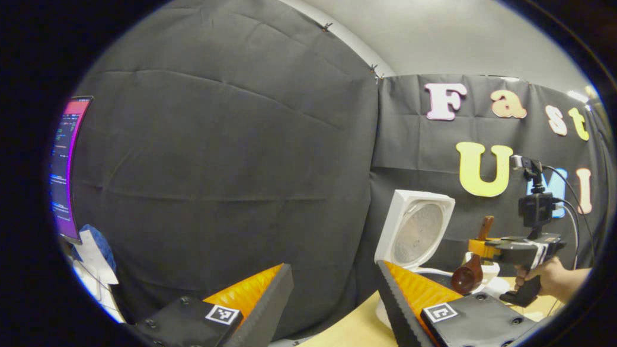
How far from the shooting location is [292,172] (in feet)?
2.556

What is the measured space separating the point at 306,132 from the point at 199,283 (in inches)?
32.32

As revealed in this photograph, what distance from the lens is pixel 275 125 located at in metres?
0.702

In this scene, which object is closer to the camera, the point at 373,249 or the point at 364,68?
the point at 373,249

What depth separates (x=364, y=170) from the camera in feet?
3.810

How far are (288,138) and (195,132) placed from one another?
37.4cm

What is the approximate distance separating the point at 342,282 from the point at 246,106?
1209 millimetres

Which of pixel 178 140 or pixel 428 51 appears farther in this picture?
pixel 428 51

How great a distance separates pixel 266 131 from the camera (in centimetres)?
67.4

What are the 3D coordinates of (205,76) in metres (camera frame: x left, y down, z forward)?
(0.345, -0.356, 0.469)

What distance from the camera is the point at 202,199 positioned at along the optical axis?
0.524m

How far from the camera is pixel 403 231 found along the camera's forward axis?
420mm

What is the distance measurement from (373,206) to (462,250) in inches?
25.49

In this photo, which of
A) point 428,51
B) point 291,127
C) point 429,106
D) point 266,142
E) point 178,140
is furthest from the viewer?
point 428,51

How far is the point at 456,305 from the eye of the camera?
0.048 meters

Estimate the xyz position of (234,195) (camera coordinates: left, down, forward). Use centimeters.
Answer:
(25.2, 8.1, 60.2)

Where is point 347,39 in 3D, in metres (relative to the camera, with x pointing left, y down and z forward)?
(-0.446, -2.174, 2.014)

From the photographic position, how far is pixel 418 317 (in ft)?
0.177

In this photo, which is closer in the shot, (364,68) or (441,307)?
(441,307)

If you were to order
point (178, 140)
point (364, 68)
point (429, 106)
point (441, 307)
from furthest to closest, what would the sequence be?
point (364, 68) → point (429, 106) → point (178, 140) → point (441, 307)

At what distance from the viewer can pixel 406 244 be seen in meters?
0.439

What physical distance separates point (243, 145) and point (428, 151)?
3.276 ft

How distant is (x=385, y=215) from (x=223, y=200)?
3.000 ft
